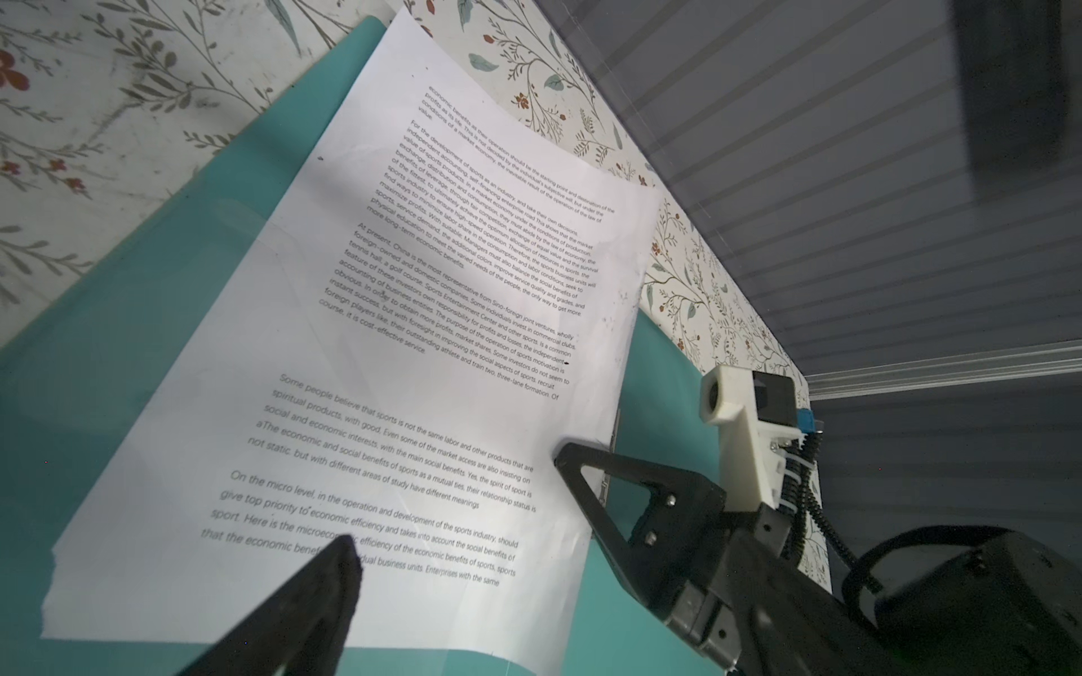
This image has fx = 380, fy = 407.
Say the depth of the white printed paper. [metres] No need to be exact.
0.23 m

